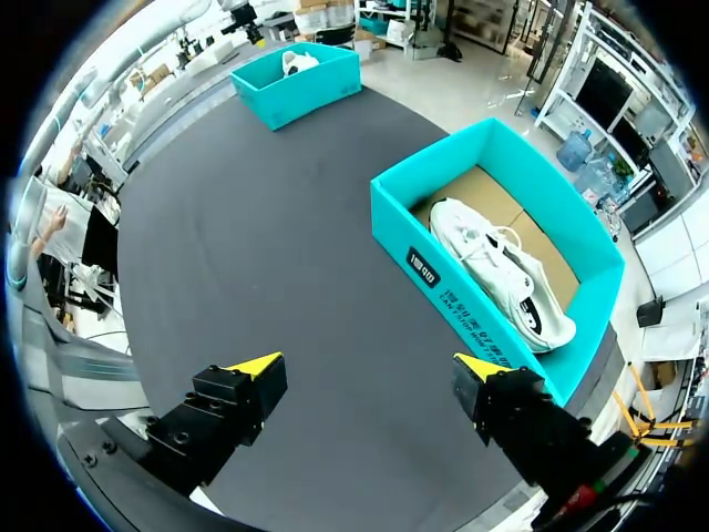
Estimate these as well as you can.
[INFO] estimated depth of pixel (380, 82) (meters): 1.851
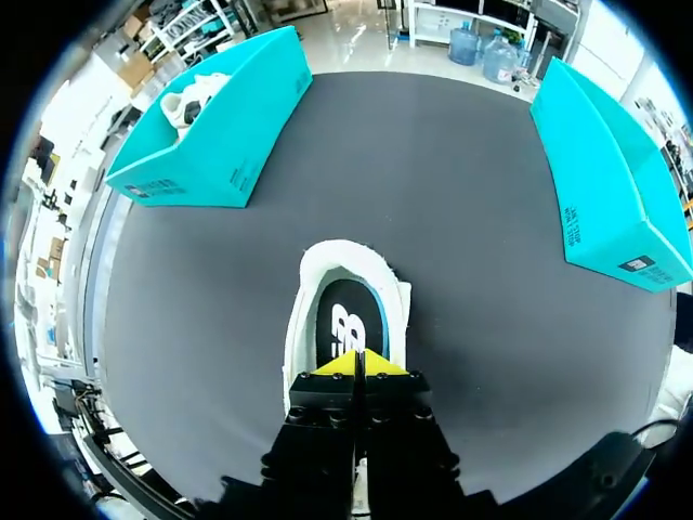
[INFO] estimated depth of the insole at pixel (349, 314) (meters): 0.143
